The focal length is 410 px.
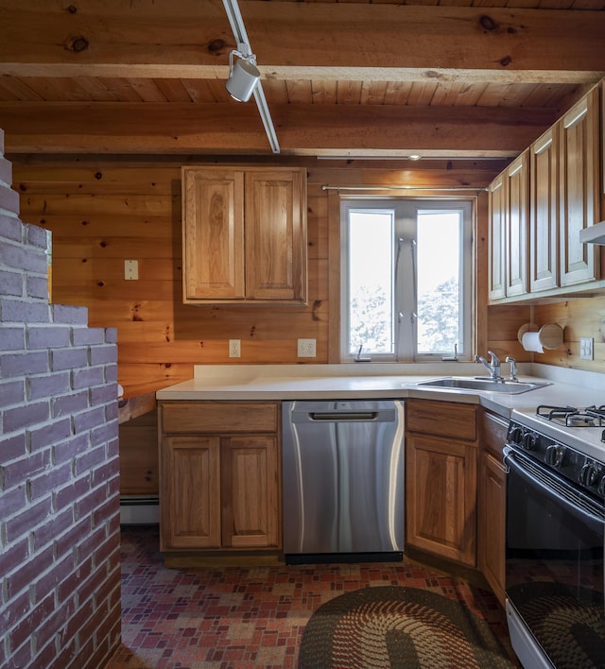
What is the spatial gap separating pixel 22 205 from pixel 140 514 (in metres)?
2.11

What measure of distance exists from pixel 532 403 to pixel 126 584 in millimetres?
2033

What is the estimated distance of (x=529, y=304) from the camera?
104 inches

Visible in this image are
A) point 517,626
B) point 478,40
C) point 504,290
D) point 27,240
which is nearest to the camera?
point 27,240

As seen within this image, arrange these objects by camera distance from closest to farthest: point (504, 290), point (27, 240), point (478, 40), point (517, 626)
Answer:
point (27, 240)
point (517, 626)
point (478, 40)
point (504, 290)

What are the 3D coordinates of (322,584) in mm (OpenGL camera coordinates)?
(97, -1188, -1953)

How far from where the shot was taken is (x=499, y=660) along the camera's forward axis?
1.50m

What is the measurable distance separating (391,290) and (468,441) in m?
1.16

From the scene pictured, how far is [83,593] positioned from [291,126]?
236cm

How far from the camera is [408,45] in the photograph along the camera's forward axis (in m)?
1.74

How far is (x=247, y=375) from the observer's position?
2619mm

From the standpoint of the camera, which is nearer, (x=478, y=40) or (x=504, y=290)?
(x=478, y=40)

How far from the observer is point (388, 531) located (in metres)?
2.08

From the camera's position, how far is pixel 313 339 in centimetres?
267

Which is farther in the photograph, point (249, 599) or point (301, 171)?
point (301, 171)

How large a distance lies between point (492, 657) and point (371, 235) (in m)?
2.24

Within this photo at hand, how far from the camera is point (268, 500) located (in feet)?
6.78

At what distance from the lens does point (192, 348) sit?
266 cm

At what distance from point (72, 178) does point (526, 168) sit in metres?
2.65

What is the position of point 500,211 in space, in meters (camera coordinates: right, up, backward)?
(1.14, 0.71, -2.37)

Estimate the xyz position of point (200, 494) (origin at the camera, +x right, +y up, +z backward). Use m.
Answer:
(-0.51, -0.80, -2.06)

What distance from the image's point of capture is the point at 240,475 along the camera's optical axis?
2064 mm
